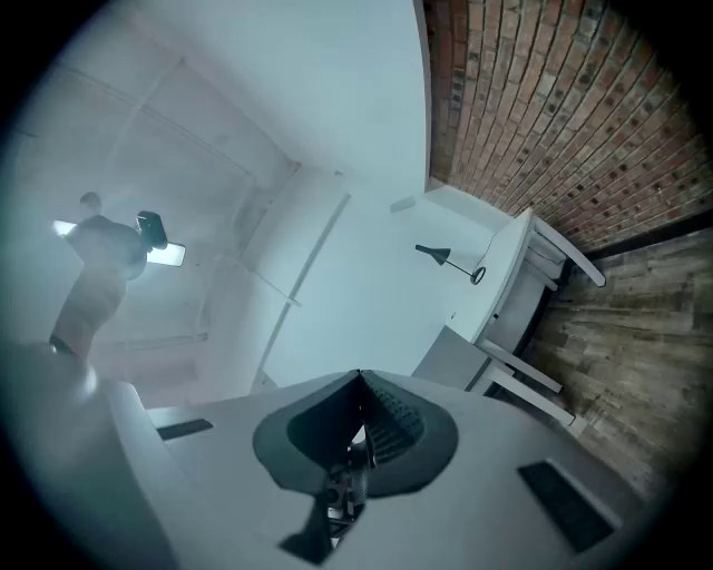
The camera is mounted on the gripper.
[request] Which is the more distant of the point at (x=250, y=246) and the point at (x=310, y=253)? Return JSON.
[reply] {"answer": "point at (x=250, y=246)"}
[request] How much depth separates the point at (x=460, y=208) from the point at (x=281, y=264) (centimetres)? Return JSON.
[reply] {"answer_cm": 51.3}
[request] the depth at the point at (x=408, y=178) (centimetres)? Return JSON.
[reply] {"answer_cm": 108.6}
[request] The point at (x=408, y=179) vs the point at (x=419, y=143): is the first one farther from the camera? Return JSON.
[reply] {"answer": true}
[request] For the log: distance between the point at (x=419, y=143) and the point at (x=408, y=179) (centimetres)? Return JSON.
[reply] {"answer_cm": 38.1}
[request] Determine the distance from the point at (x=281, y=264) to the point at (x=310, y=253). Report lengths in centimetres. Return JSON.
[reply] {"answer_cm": 35.8}
